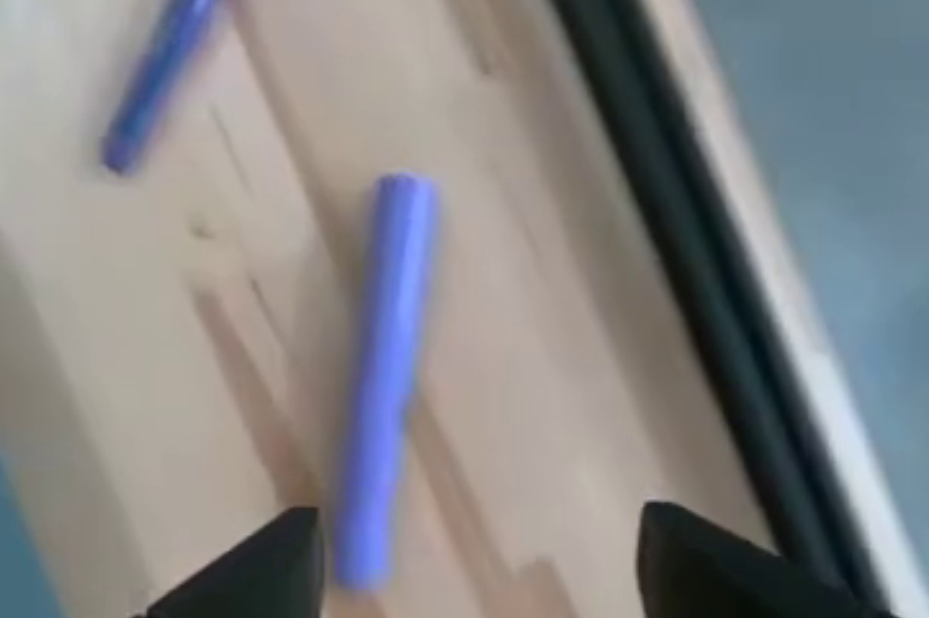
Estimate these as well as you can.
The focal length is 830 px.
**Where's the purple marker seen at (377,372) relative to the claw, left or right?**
left

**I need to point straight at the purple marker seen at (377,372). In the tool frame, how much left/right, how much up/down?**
left by 2.1 cm, then down by 2.3 cm

